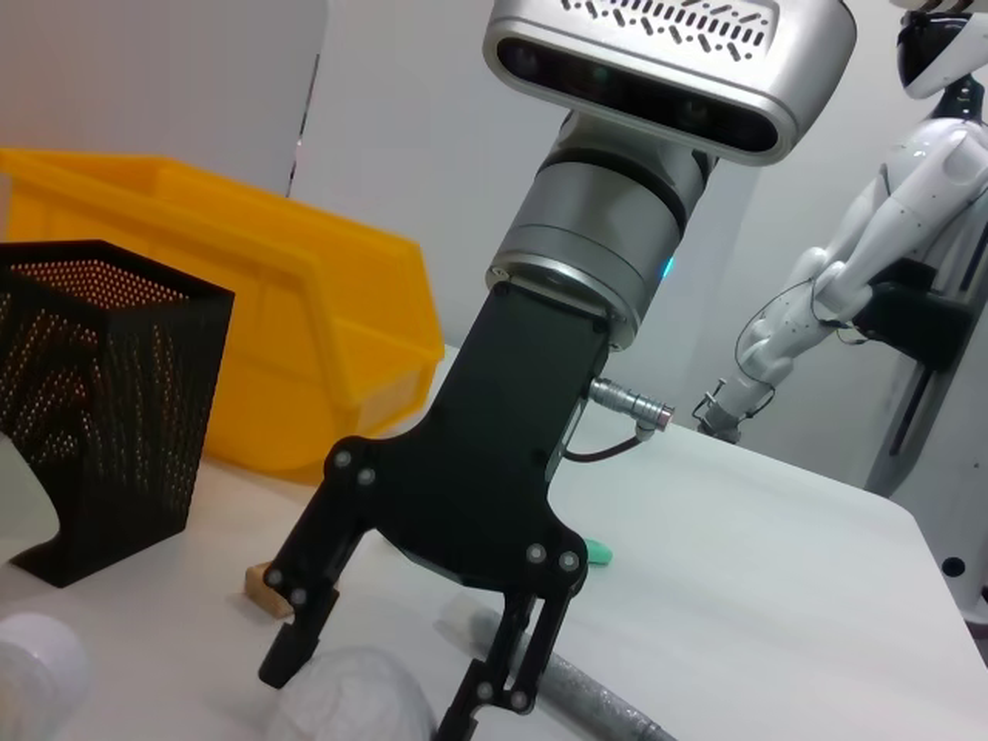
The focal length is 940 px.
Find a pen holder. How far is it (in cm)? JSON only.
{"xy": [111, 338], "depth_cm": 32.5}
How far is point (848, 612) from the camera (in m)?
0.528
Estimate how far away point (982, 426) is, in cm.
184.3
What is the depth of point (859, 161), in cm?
243.6
